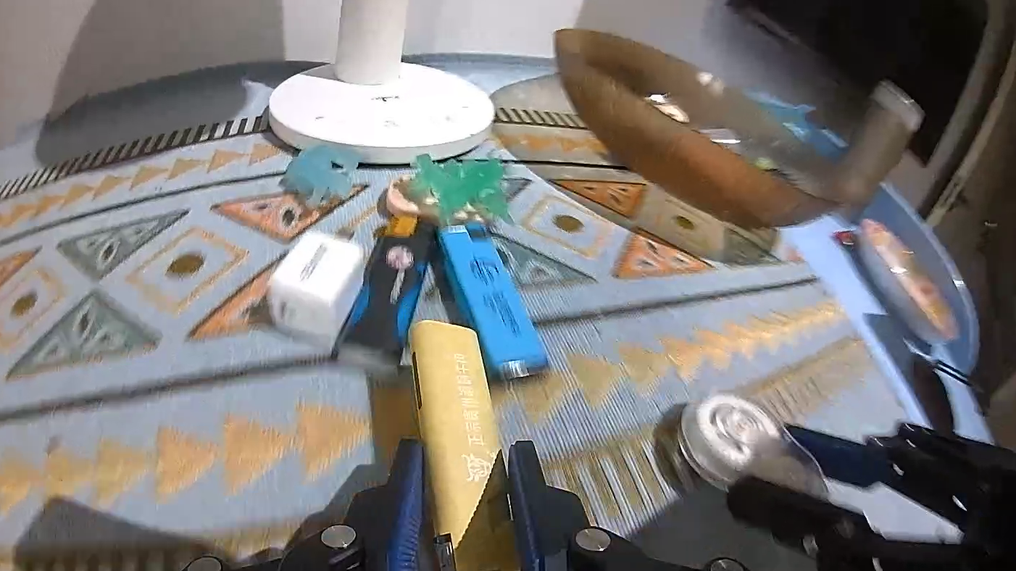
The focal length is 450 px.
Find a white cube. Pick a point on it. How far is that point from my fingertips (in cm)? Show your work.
Where the fingertips would meet: at (462, 455), depth ≈ 13.1 cm
White cube: at (313, 288), depth ≈ 14.4 cm
Forward = object depth − fingertip depth = 14.4 − 13.1 = 1.3 cm
Right of the fingertips ≈ -5.0 cm
Down from the fingertips ≈ -5.2 cm
Total distance = √(forward² + right² + down²) = √(1.3² + (-5.0)² + (-5.2)²) = 7.3 cm
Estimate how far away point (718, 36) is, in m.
0.379
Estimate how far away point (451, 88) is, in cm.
29.5
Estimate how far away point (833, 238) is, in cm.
35.8
